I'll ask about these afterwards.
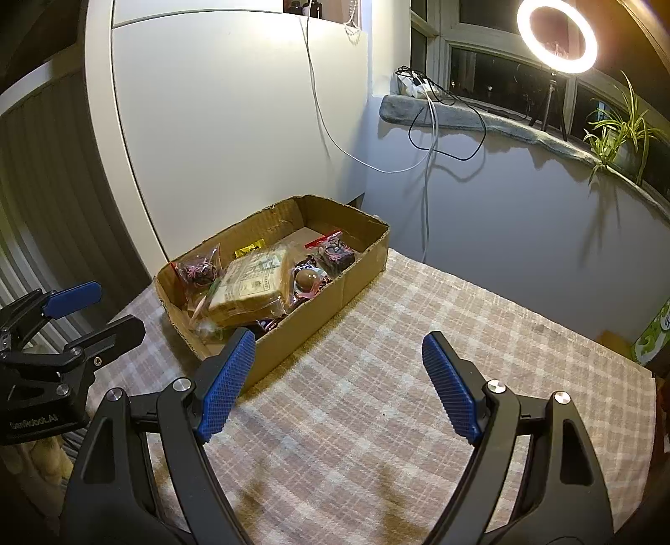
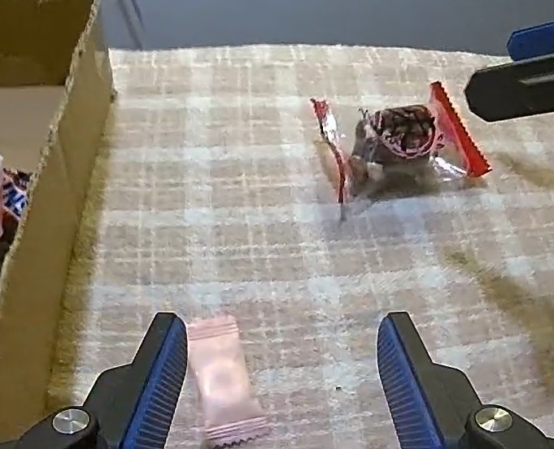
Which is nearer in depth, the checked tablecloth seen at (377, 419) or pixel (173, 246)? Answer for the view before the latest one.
checked tablecloth seen at (377, 419)
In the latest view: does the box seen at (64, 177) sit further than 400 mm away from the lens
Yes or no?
No
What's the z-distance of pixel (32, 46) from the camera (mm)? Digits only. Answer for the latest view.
244
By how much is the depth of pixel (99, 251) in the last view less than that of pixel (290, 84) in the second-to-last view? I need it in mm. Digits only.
201
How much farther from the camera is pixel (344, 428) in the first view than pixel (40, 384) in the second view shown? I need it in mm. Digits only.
36
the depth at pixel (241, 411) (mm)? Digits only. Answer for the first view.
199
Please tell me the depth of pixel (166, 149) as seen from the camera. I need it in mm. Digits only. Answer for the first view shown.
284
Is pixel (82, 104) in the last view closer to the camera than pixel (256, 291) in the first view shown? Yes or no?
Yes
